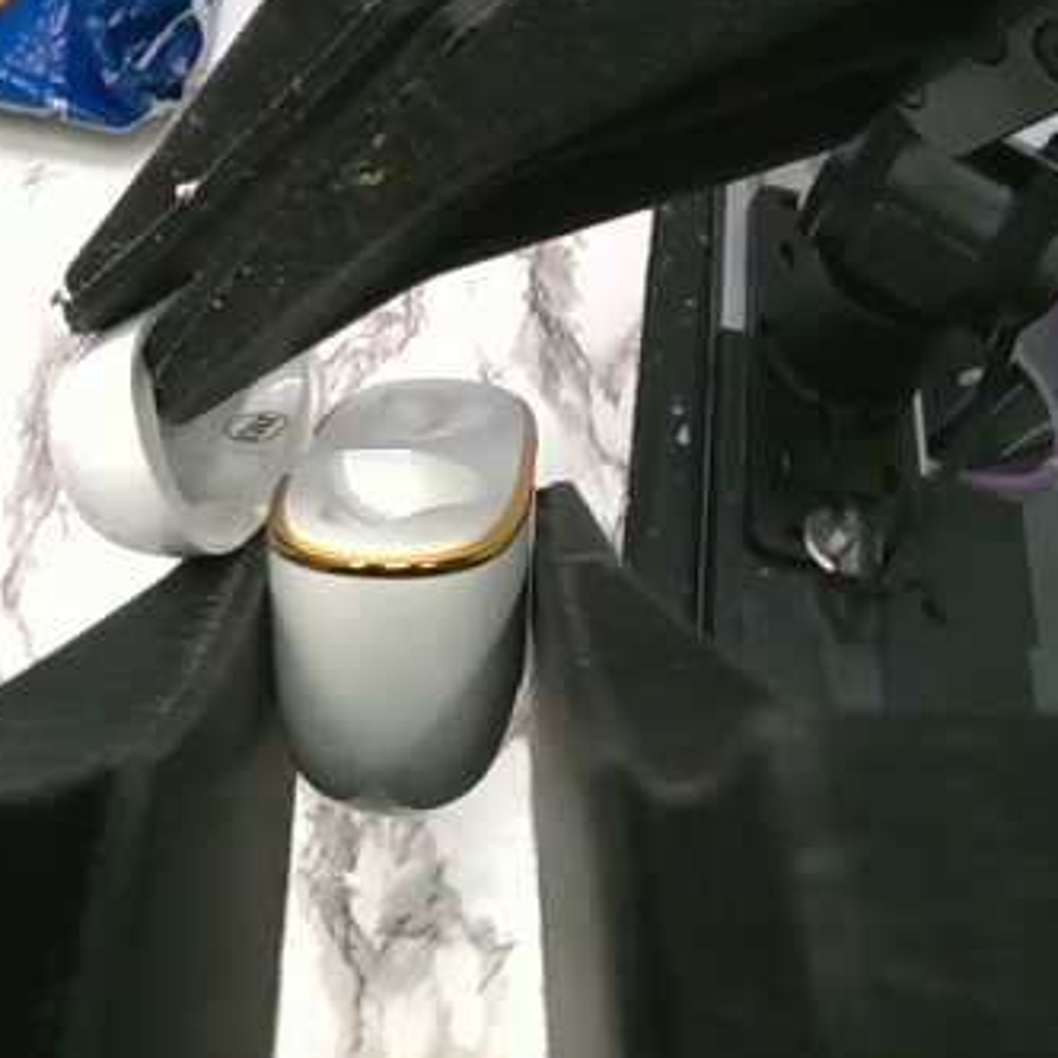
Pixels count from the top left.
how long is the thing, the white charging case
A: 4.4 cm
B: 2.7 cm
Answer: A
Do you know how wide the white charging case is?
A: 2.2 cm
B: 0.6 cm
C: 4.4 cm
D: 1.2 cm
Answer: A
How far back from the lens is the white charging case?
A: 10.4 cm
B: 5.7 cm
C: 19.2 cm
Answer: A
